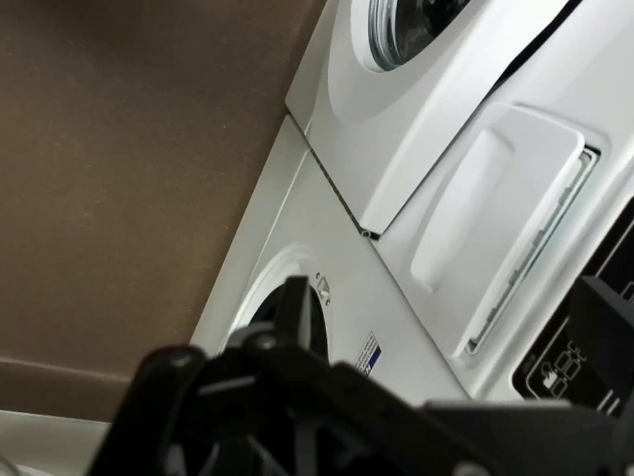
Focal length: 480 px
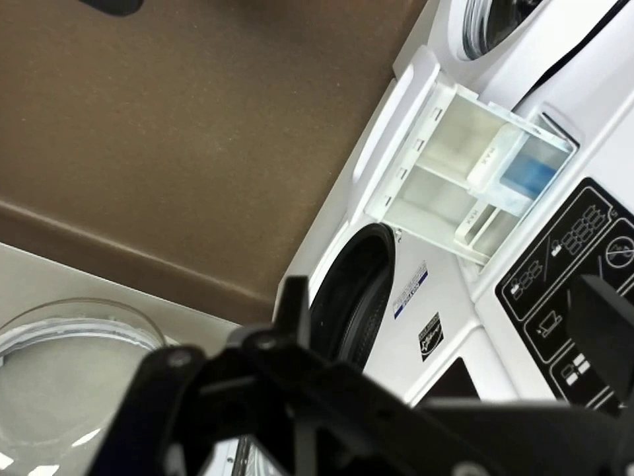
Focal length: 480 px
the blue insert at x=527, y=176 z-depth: 37.3 cm
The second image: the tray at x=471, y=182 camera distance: 39.0 cm
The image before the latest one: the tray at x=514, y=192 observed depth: 27.1 cm
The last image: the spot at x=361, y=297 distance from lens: 93.7 cm
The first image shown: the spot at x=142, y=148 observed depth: 87.3 cm
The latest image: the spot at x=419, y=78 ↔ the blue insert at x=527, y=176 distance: 11.4 cm
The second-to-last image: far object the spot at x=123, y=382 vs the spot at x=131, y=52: The spot at x=123, y=382
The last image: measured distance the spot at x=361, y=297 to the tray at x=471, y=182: 57.2 cm
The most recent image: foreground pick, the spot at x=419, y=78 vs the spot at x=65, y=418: The spot at x=419, y=78
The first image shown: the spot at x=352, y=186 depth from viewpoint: 43.2 cm
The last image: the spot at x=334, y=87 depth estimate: 101.6 cm
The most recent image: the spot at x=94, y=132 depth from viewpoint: 109.3 cm
